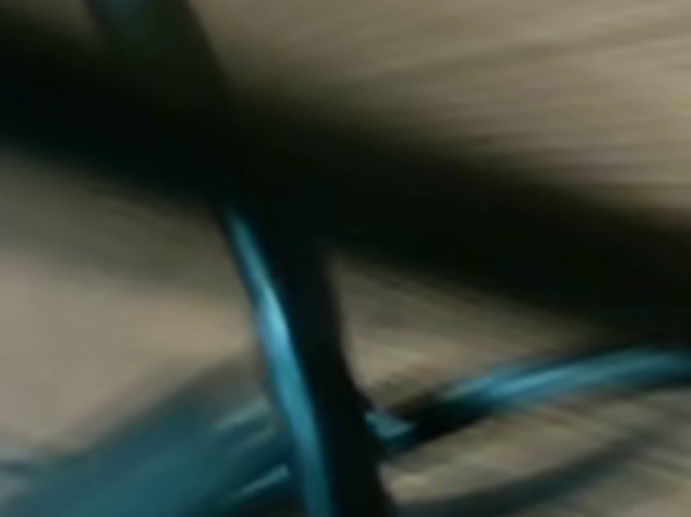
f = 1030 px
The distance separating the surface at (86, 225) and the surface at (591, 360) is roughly 34.4 cm.
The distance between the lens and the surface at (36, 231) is 61.9 cm.
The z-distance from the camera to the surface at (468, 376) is 34.5 cm.
